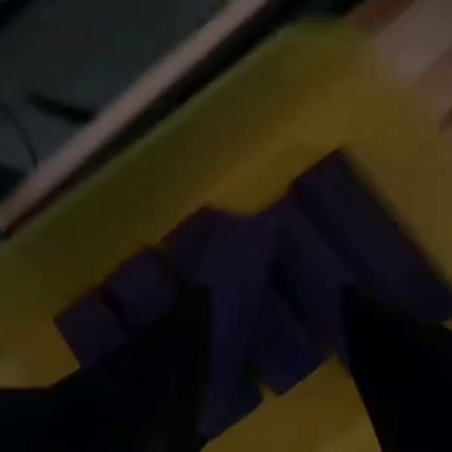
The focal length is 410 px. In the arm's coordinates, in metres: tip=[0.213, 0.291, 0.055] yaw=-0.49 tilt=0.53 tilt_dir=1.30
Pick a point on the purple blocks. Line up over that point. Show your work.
Purple blocks: pixel (263, 283)
Where the gripper would land: (281, 300)
Error right in the picture ≈ -0.006 m
Error up in the picture ≈ 0.006 m
Picture right, in the arm's axes = (cos(yaw), sin(yaw)) = (cos(-0.49), sin(-0.49)) = (0.882, -0.471)
Picture up, in the arm's axes = (-sin(yaw), cos(yaw)) = (0.471, 0.882)
Move = error right · picture right + error up · picture up = -0.006 · (0.882, -0.471) + 0.006 · (0.471, 0.882) = (-0.002, 0.008) m
Goal = tip + move = (0.213, 0.291) + (-0.002, 0.008) = (0.211, 0.299) m
Distance to move = √((-0.002)² + 0.008²) = 0.008 m
Already lined up (within 0.02 m)? 0.008 < 0.02, so yes
